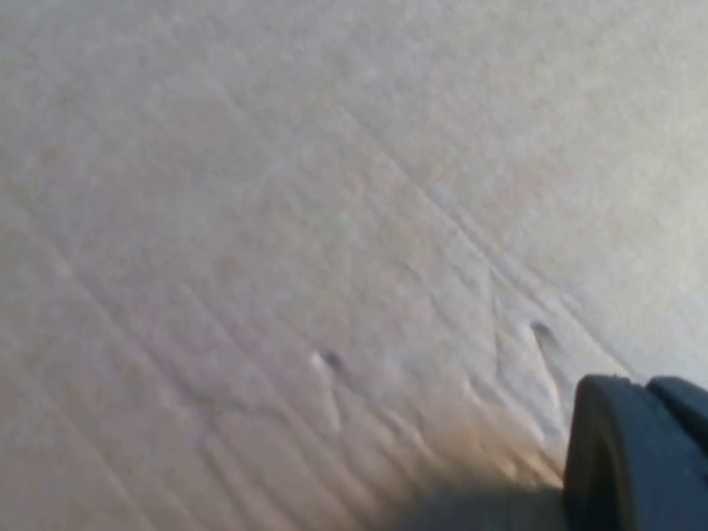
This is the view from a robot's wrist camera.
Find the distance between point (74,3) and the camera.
0.14 meters
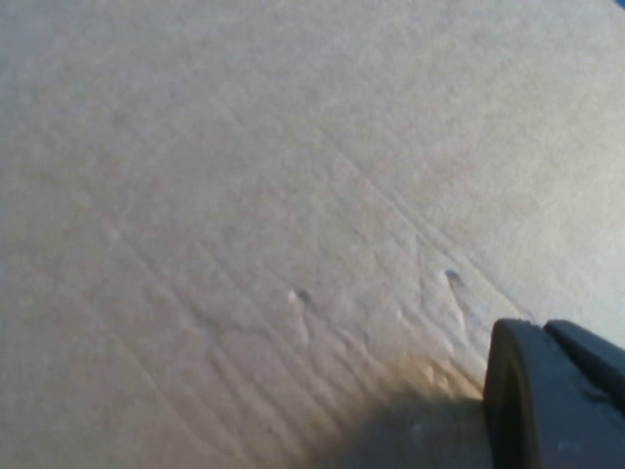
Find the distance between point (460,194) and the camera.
0.13 meters
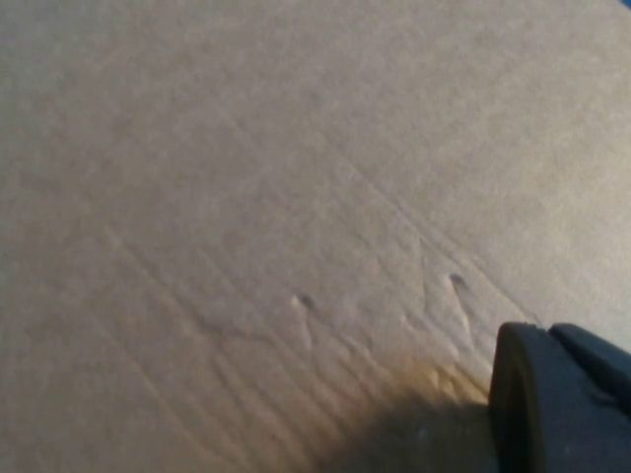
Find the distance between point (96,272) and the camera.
0.11 meters
